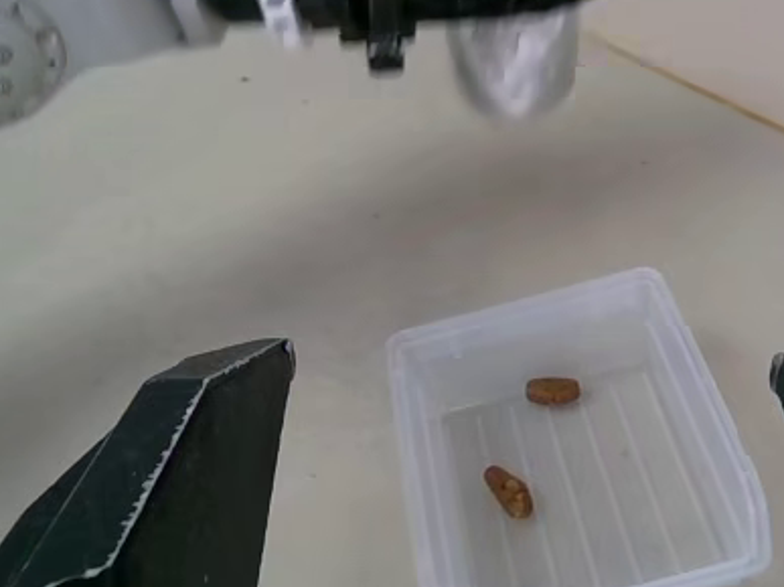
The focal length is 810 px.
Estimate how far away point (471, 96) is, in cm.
31.3
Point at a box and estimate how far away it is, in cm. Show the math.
Position in the image: (647, 521)
Edges: (408, 502), (729, 416)
Apparent size = √((729 - 408)² + (502 - 416)²) = 332 px
Actual size ≈ 10.5 cm
Distance from the camera = focal length · actual size / apparent size = 810 · 10.5 / 332 = 25.6 cm
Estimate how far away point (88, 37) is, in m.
0.26
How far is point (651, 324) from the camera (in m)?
0.30
